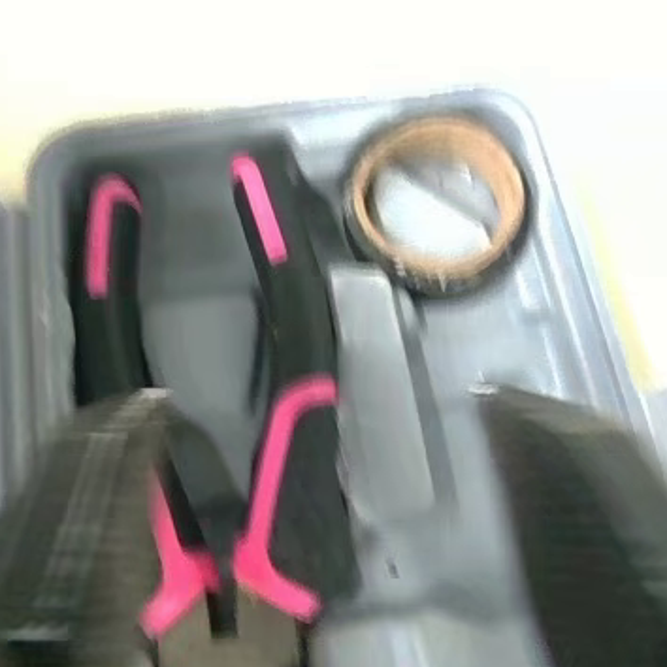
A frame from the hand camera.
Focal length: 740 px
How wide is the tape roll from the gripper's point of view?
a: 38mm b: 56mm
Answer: a
